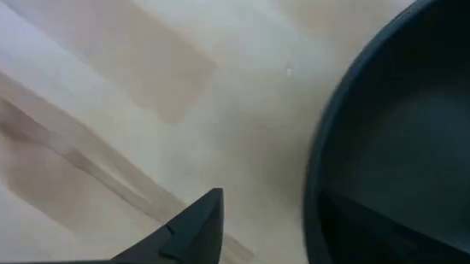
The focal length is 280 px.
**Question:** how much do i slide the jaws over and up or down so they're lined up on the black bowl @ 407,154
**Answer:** Right 6.8 cm; up 0.6 cm

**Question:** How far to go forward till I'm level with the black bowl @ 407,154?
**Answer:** 3.6 cm

